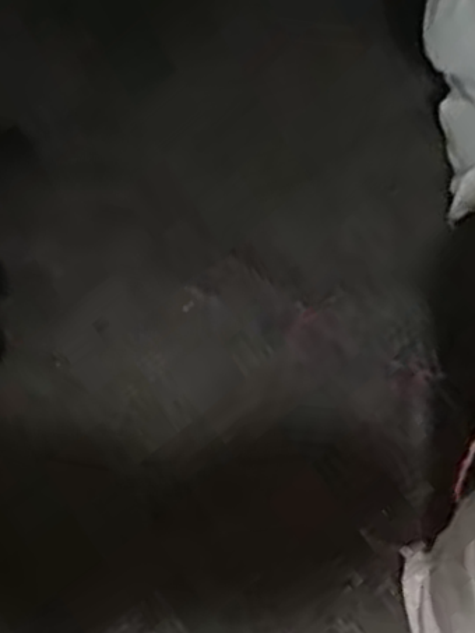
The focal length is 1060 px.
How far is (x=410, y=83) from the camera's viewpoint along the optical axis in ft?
5.501

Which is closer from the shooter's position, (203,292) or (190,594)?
(190,594)

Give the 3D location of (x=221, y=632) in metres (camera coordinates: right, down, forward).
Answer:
(-0.017, 0.330, 1.086)

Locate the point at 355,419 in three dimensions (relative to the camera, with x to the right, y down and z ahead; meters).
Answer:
(0.137, 0.120, 1.223)

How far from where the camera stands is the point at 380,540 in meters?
1.149

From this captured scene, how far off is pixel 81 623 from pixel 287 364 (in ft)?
1.245

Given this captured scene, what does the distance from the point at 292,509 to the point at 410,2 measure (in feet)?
3.235

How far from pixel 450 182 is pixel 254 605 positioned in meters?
0.798

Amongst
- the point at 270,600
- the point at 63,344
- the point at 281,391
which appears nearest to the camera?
the point at 270,600

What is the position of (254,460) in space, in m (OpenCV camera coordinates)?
(0.020, 0.163, 1.193)

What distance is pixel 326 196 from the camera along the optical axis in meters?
1.561

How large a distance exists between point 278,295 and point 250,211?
0.131 m

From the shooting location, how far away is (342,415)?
1224 mm

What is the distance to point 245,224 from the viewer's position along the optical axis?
1550 millimetres

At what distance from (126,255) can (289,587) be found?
0.583m

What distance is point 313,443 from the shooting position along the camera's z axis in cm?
120.3

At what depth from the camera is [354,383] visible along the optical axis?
4.076 feet

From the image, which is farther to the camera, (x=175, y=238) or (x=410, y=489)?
(x=175, y=238)

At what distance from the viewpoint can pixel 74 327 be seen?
1463 millimetres

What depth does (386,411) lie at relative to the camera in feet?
4.042

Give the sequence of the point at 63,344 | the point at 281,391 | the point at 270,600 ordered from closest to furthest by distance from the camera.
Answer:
the point at 270,600
the point at 281,391
the point at 63,344

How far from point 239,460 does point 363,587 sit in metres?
0.200

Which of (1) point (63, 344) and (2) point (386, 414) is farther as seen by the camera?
(1) point (63, 344)
